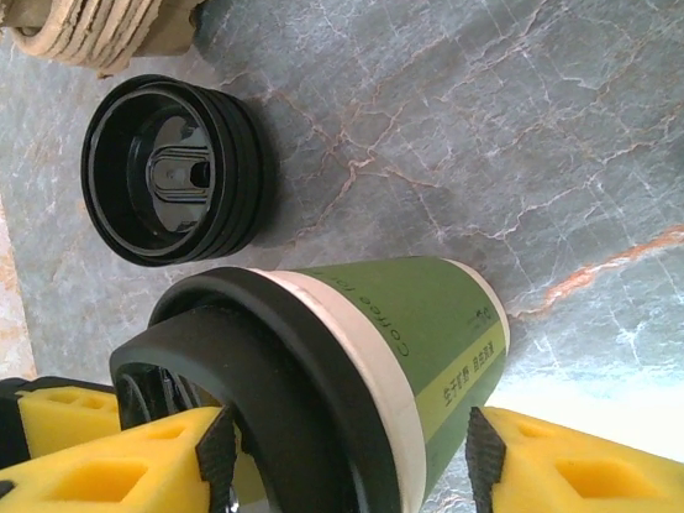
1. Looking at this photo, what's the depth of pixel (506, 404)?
~19.8cm
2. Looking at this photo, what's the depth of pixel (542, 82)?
~17.1cm
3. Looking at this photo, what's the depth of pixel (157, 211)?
~25.3cm
